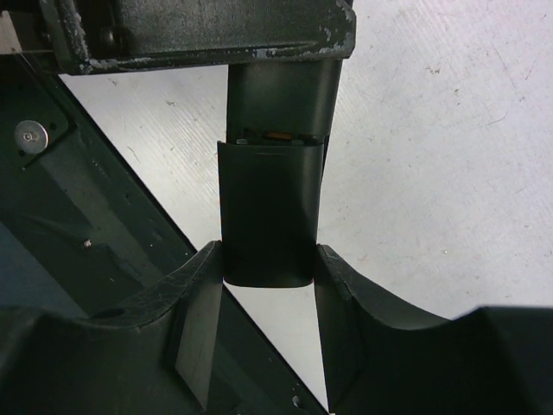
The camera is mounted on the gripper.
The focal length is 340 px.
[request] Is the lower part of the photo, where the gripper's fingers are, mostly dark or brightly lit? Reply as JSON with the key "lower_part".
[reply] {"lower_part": "mostly dark"}
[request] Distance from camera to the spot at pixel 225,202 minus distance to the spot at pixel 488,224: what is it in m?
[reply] -0.184 metres.
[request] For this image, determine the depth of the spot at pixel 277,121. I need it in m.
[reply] 0.120 metres.
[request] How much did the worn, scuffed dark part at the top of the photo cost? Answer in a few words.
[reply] Can't tell from the photo.
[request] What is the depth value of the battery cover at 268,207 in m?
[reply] 0.129 metres.
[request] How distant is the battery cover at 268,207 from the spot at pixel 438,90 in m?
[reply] 0.235 metres.
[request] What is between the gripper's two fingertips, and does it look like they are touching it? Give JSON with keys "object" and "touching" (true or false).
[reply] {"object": "dark rectangular cover-like piece", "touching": true}
